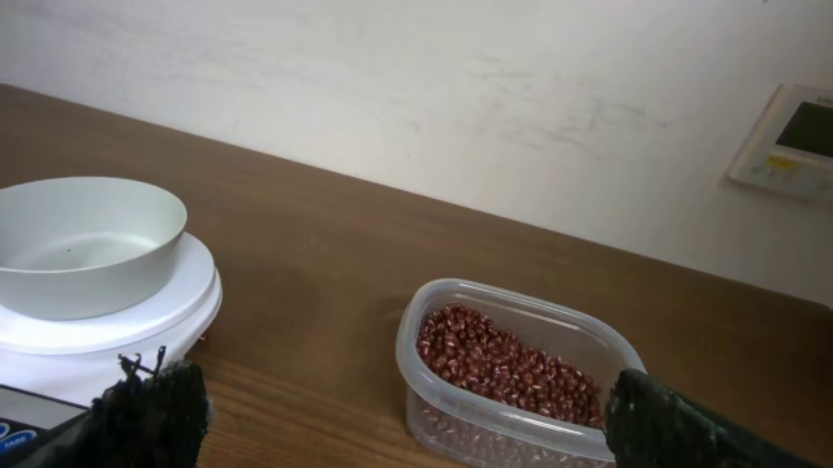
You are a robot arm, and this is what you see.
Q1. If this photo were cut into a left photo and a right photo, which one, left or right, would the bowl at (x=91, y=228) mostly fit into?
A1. Left.

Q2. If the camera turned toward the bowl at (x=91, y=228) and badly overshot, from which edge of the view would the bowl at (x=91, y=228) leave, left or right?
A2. Right.

